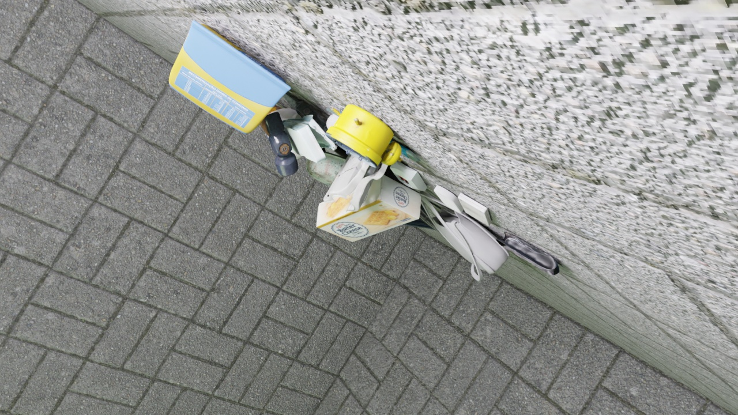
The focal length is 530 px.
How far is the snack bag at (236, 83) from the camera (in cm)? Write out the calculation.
Endpoints: (180, 50), (268, 112)
True size: about 16.5 cm
Size in pixels = sqrt((268 - 180)^2 + (112 - 50)^2) = 108 px
Depth = focal length * true size / size in pixels = 530 * 16.5 / 108 = 81.0 cm
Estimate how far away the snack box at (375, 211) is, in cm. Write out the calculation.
Endpoints: (317, 227), (418, 193)
True size: about 21.5 cm
Size in pixels = sqrt((418 - 317)^2 + (227 - 193)^2) = 107 px
Depth = focal length * true size / size in pixels = 530 * 21.5 / 107 = 106.5 cm
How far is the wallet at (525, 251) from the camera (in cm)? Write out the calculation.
Endpoints: (499, 238), (559, 272)
True size: about 12.4 cm
Size in pixels = sqrt((559 - 499)^2 + (272 - 238)^2) = 69 px
Depth = focal length * true size / size in pixels = 530 * 12.4 / 69 = 95.2 cm
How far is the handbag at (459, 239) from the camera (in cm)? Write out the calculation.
Endpoints: (435, 188), (499, 268)
True size: about 22.1 cm
Size in pixels = sqrt((499 - 435)^2 + (268 - 188)^2) = 102 px
Depth = focal length * true size / size in pixels = 530 * 22.1 / 102 = 114.8 cm
